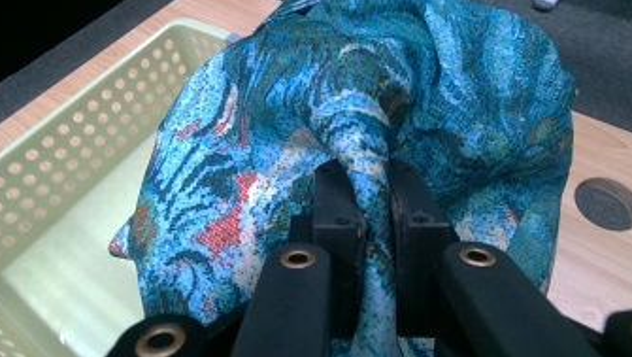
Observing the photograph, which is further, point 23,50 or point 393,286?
point 23,50

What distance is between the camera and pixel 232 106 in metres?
0.125

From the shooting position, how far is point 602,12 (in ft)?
4.651

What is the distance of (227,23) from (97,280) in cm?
32.8

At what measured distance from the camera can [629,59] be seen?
4.217 ft

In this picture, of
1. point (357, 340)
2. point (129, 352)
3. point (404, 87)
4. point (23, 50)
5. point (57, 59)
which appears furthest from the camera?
point (57, 59)

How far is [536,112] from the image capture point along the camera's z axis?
131 mm

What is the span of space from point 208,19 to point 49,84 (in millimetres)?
1212

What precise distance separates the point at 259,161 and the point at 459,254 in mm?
58

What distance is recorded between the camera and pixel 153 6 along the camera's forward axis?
161.3 centimetres

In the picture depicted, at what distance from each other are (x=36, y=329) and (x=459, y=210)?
33.1 cm

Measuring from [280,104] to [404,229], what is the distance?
5.3 centimetres

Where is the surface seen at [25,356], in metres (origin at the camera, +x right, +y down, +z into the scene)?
(-0.202, 0.123, 0.294)

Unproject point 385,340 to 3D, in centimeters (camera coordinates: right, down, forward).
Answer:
(1.3, 3.1, 7.9)

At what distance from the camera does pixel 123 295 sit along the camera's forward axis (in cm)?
32.6

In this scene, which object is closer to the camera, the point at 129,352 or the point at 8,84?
the point at 129,352

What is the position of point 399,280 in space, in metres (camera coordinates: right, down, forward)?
(0.016, 0.019, 0.078)

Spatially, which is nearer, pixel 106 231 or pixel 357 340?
pixel 357 340

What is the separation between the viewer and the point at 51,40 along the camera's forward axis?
1429 millimetres

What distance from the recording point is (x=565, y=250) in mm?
312

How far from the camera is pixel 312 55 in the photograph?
4.47 inches

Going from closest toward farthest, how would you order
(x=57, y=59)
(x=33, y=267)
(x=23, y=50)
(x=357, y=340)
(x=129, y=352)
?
(x=129, y=352), (x=357, y=340), (x=33, y=267), (x=23, y=50), (x=57, y=59)

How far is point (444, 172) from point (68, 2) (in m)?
1.679
